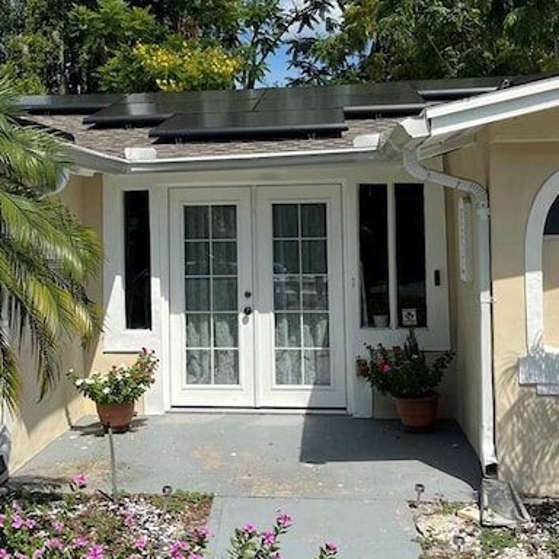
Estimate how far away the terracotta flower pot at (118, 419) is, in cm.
817.2
